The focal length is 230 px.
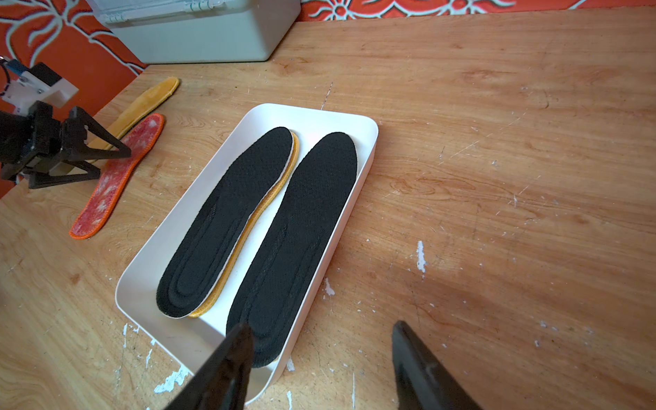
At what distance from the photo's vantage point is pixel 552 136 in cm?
25.5

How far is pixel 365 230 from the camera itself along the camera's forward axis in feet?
0.80

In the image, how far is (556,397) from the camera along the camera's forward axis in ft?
0.53

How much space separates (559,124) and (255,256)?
1.139ft

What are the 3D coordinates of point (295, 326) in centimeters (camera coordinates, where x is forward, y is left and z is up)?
(18.7, 2.7, -8.9)

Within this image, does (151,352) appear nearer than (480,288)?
No

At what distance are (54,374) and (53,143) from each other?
0.26 metres

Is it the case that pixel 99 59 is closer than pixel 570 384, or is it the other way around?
pixel 570 384

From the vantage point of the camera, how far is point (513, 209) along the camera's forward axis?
0.23m

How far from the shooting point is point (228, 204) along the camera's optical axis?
0.27m

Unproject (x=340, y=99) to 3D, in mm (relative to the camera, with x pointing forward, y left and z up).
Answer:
(363, -18, 153)

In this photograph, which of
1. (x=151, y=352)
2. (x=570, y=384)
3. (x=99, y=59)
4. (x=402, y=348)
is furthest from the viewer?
(x=99, y=59)

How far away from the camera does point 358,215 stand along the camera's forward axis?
25.4 centimetres

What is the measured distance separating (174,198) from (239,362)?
0.32 metres

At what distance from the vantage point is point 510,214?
22.4 centimetres

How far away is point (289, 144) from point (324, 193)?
0.09 metres

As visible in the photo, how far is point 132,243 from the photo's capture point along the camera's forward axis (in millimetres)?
305

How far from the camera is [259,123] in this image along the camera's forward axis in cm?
33.1

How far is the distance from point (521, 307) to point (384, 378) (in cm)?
11.8

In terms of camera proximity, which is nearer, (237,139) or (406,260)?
(406,260)

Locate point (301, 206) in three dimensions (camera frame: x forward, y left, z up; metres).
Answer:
(0.247, 0.029, -0.001)

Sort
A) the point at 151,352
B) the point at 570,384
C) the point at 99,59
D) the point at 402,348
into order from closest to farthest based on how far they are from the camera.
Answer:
the point at 402,348 → the point at 570,384 → the point at 151,352 → the point at 99,59

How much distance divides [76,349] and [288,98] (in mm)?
403
